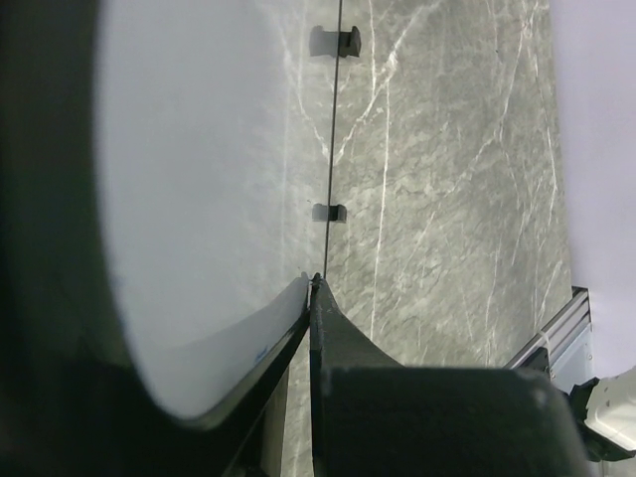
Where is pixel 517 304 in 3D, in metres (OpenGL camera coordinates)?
(0.298, -0.094, -0.573)

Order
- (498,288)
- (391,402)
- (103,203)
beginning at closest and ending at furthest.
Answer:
(391,402) → (103,203) → (498,288)

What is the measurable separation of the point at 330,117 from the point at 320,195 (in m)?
0.073

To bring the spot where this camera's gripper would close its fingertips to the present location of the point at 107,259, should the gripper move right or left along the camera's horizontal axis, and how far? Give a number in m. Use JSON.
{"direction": "left", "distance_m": 0.134}

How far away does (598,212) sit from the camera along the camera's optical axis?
0.665 meters

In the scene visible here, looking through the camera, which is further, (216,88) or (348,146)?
(348,146)

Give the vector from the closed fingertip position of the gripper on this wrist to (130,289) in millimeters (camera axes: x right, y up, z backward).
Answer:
(-123, -16, -118)

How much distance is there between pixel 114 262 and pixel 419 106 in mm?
333

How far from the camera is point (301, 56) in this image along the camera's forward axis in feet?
1.125

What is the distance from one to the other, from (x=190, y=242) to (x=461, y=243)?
331 millimetres

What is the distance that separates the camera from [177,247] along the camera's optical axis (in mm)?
287

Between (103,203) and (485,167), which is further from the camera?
(485,167)

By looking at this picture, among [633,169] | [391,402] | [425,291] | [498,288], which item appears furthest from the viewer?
[633,169]

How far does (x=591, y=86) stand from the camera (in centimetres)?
61.4

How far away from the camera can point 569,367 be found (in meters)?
0.698

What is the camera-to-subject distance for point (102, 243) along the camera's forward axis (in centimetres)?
25.8

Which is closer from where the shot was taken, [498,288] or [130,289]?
[130,289]

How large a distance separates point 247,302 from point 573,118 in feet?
2.088

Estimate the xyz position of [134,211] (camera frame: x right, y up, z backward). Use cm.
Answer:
(-12.6, 2.1, -26.9)

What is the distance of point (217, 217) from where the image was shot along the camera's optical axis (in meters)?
0.304

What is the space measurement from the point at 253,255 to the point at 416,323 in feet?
0.707

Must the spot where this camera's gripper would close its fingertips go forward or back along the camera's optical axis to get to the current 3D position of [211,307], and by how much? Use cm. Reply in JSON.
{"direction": "forward", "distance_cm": 15.6}

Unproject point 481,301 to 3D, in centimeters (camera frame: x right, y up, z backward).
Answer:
(21.9, -8.0, -51.4)

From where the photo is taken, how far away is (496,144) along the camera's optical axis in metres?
0.510

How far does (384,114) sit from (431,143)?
3.11 inches

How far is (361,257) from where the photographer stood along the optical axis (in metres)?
0.381

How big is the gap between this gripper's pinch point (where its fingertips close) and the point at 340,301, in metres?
0.225
